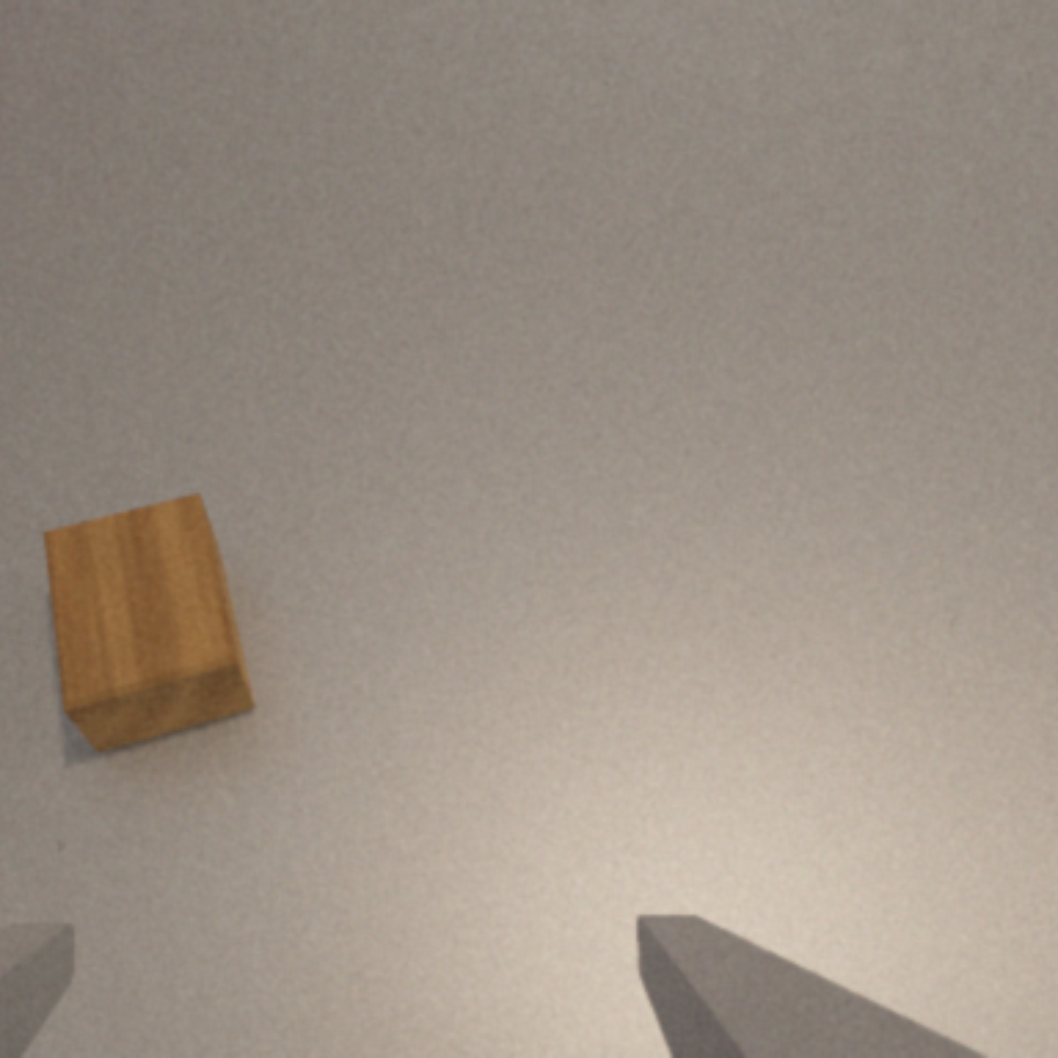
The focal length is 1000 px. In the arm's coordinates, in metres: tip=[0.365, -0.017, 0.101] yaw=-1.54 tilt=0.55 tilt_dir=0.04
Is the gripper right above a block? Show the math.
Block: at (144, 624)
Going straight down, the gripper lands at: (388, 1025)
Offset right in the picture ≈ -0.051 m
Offset up in the picture ≈ 0.074 m
Picture right, in the arm's axes = (cos(yaw), sin(yaw)) = (cos(-1.54), sin(-1.54)) = (0.031, -1.000)
Picture up, in the arm's axes = (-sin(yaw), cos(yaw)) = (1.000, 0.031)
Move = offset right × picture right + offset up × picture up = -0.051 × (0.031, -1.000) + 0.074 × (1.000, 0.031) = (0.072, 0.053) m
Target = tip + move = (0.365, -0.017) + (0.072, 0.053) = (0.437, 0.036) m
Distance to move = √(0.072² + 0.053²) = 0.089 m
Lined up (within 0.02 m)? 0.089 ≥ 0.02, so no
